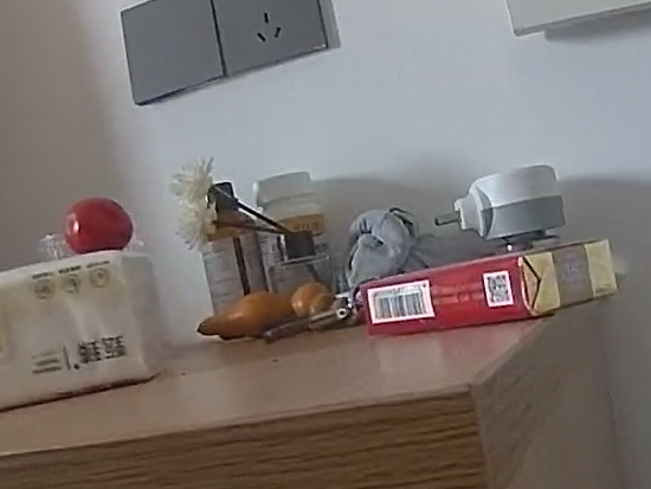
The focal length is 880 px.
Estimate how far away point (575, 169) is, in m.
0.58
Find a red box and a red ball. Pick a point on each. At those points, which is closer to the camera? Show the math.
Red box: at (516, 285), depth ≈ 27.9 cm
Red ball: at (96, 222), depth ≈ 38.8 cm
Depths: 27.9 < 38.8
Closer: red box
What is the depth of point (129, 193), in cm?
69.5
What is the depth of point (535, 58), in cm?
57.8
